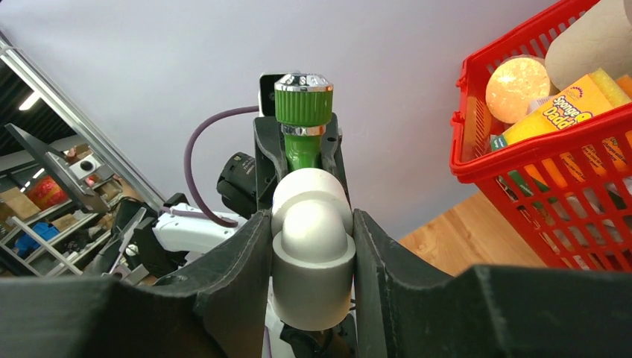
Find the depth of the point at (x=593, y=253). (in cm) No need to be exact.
37 cm
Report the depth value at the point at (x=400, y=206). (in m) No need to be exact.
0.78 m
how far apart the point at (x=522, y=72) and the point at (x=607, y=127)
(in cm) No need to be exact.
29 cm
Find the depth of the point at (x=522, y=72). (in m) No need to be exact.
0.52 m
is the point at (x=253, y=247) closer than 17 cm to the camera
yes
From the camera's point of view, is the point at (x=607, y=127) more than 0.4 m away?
no
